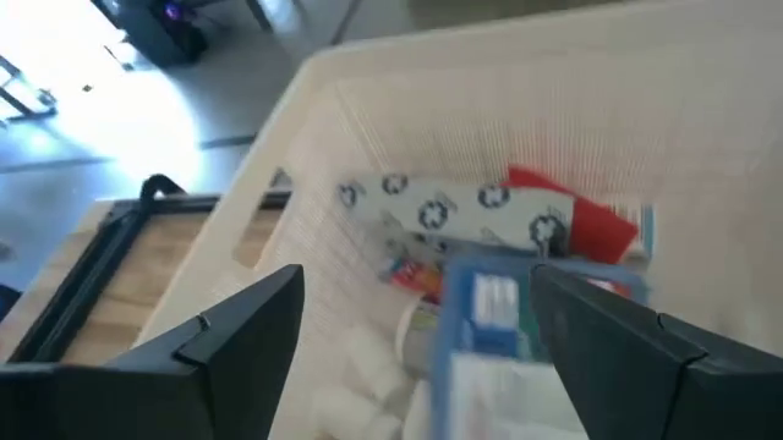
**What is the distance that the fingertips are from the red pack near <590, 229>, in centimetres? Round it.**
Around 22 centimetres, I'd say.

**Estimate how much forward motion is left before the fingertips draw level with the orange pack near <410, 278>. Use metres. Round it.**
The orange pack near <410, 278>: 0.25 metres.

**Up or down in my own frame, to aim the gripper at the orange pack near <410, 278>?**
Shift down.

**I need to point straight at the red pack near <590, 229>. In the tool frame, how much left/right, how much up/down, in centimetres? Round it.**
Move the gripper 13 centimetres right and 5 centimetres down.

